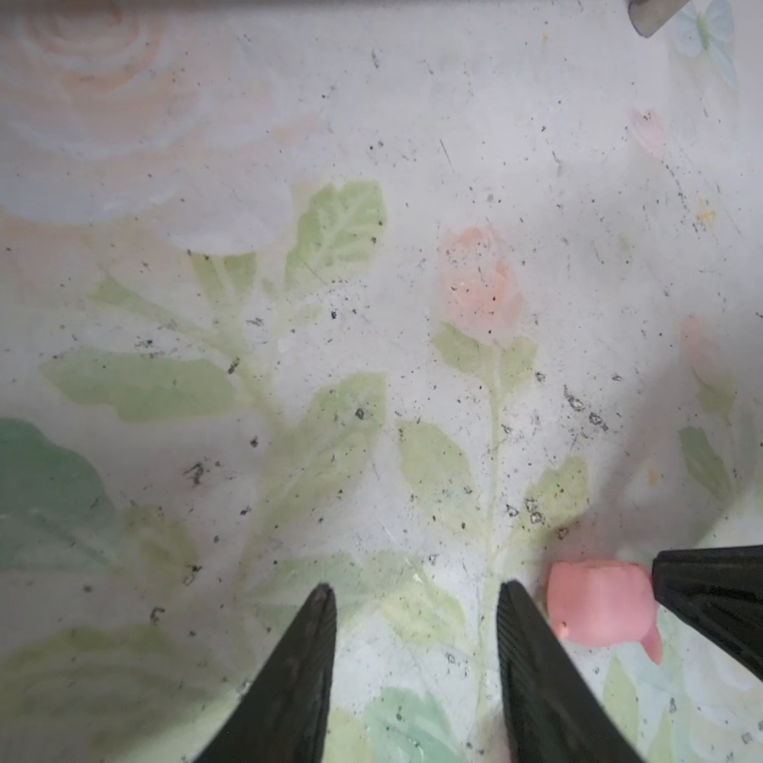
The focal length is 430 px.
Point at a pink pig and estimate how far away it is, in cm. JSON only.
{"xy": [598, 597], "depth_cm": 15.6}
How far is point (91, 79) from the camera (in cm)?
12.8
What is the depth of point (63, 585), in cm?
10.7
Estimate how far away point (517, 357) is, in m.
0.19
